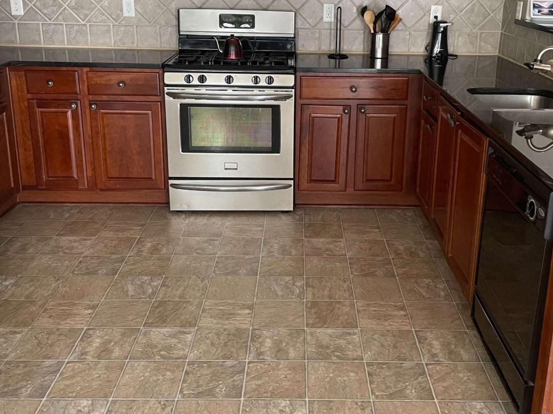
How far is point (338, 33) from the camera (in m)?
3.978
